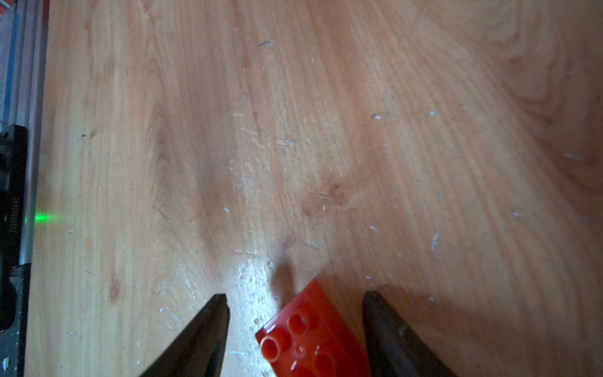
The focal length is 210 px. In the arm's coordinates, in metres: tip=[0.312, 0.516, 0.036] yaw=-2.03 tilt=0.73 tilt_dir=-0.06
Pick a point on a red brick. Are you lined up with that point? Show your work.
Red brick: pixel (309, 336)
Spot straight below the gripper: (296, 304)
Error right in the picture ≈ 0.007 m
Error up in the picture ≈ -0.010 m
Picture right, in the arm's axes = (cos(yaw), sin(yaw)) = (cos(-2.03), sin(-2.03)) = (-0.443, -0.896)
Picture up, in the arm's axes = (-sin(yaw), cos(yaw)) = (0.896, -0.443)
Move = error right × picture right + error up × picture up = 0.007 × (-0.443, -0.896) + (-0.010) × (0.896, -0.443) = (-0.012, -0.002) m
Goal = tip + move = (0.312, 0.516) + (-0.012, -0.002) = (0.300, 0.514) m
Length of the move = √((-0.012)² + (-0.002)²) = 0.012 m
Lined up (within 0.02 m)? 0.012 < 0.02, so yes
